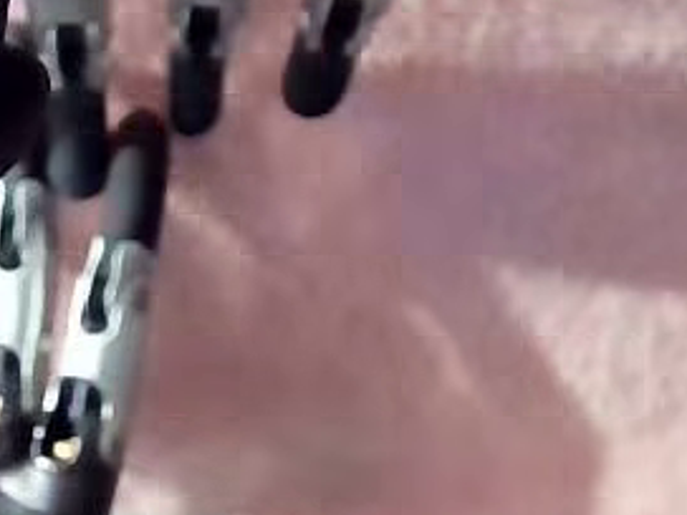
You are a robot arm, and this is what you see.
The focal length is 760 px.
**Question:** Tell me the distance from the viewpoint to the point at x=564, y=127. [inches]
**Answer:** 8.6 inches

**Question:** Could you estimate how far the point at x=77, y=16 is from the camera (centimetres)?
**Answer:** 12.8 centimetres

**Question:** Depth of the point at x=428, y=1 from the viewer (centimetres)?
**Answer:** 19.3 centimetres

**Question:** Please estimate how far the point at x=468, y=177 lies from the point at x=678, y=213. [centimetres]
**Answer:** 6.3 centimetres

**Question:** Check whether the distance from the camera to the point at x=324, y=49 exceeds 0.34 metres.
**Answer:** no

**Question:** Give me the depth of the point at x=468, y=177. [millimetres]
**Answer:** 229 millimetres

